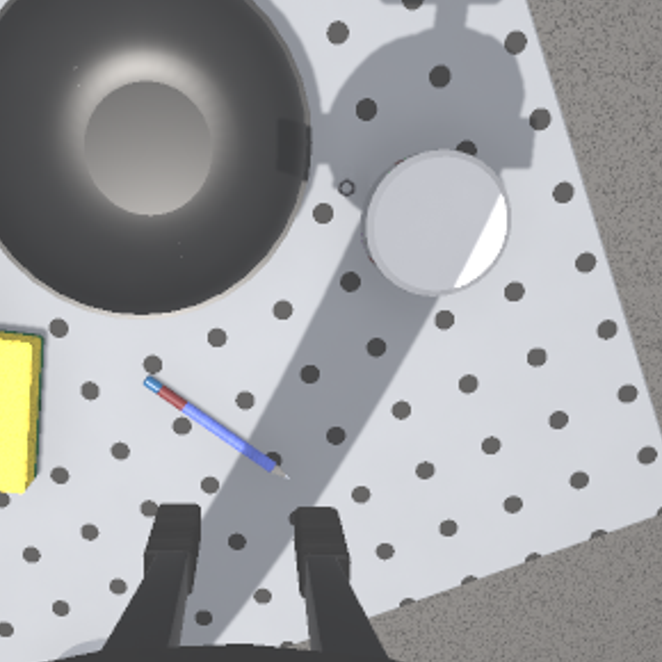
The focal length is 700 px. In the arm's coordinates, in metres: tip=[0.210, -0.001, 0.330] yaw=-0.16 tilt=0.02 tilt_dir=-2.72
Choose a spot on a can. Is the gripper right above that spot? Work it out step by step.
Can: pixel (437, 222)
Going straight down, the gripper lands at: (260, 288)
Error right in the picture ~ 0.102 m
Error up in the picture ~ 0.047 m
Picture right, in the arm's axes = (cos(yaw), sin(yaw)) = (cos(-0.16), sin(-0.16)) = (0.987, -0.159)
Picture up, in the arm's axes = (-sin(yaw), cos(yaw)) = (0.159, 0.987)
Move = error right * picture right + error up * picture up = 0.102 * (0.987, -0.159) + 0.047 * (0.159, 0.987) = (0.108, 0.030) m
New position = tip + move = (0.210, -0.001) + (0.108, 0.030) = (0.318, 0.029) m
Length of the move = sqrt(0.108**2 + 0.030**2) = 0.112 m
Lined up (within 0.02 m)? 0.112 >= 0.02, so no
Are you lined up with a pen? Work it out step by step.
Pen: pixel (213, 425)
Going straight down, the gripper lands at: (260, 288)
Error right in the picture ~ -0.029 m
Error up in the picture ~ -0.093 m
Picture right, in the arm's axes = (cos(yaw), sin(yaw)) = (cos(-0.16), sin(-0.16)) = (0.987, -0.159)
Picture up, in the arm's axes = (-sin(yaw), cos(yaw)) = (0.159, 0.987)
Move = error right * picture right + error up * picture up = -0.029 * (0.987, -0.159) + (-0.093) * (0.159, 0.987) = (-0.043, -0.087) m
New position = tip + move = (0.210, -0.001) + (-0.043, -0.087) = (0.167, -0.088) m
Length of the move = sqrt((-0.043)**2 + (-0.087)**2) = 0.097 m
Lined up (within 0.02 m)? 0.097 >= 0.02, so no
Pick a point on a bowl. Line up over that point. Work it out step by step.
Bowl: pixel (135, 133)
Going straight down, the gripper lands at: (260, 288)
Error right in the picture ~ -0.079 m
Error up in the picture ~ 0.095 m
Picture right, in the arm's axes = (cos(yaw), sin(yaw)) = (cos(-0.16), sin(-0.16)) = (0.987, -0.159)
Picture up, in the arm's axes = (-sin(yaw), cos(yaw)) = (0.159, 0.987)
Move = error right * picture right + error up * picture up = -0.079 * (0.987, -0.159) + 0.095 * (0.159, 0.987) = (-0.063, 0.106) m
New position = tip + move = (0.210, -0.001) + (-0.063, 0.106) = (0.147, 0.105) m
Length of the move = sqrt((-0.063)**2 + 0.106**2) = 0.123 m
Lined up already (within 0.02 m)? 0.123 >= 0.02, so no
